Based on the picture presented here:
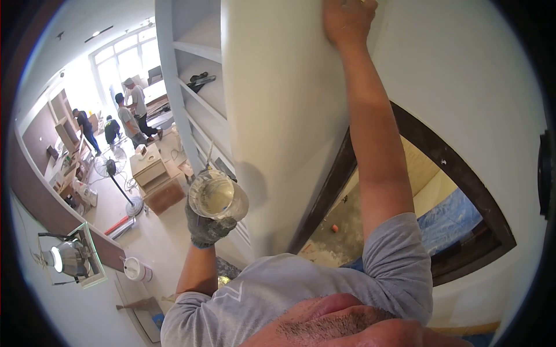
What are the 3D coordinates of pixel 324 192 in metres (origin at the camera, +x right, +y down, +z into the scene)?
(0.212, 0.085, 0.862)

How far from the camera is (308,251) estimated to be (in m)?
2.05

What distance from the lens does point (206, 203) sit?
12.47 inches

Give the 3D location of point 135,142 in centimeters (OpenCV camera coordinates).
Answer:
(-237.9, -53.5, 211.4)

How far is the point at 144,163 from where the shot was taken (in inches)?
61.99

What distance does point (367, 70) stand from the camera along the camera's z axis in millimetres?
220

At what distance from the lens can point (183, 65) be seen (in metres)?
0.81

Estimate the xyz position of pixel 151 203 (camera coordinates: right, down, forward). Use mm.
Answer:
(-1698, 367, 1836)

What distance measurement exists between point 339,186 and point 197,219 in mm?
651

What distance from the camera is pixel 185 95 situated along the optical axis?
3.482 ft

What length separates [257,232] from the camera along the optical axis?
781 mm

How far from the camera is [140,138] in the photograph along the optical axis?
2065 millimetres

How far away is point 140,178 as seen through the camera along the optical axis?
1516 mm
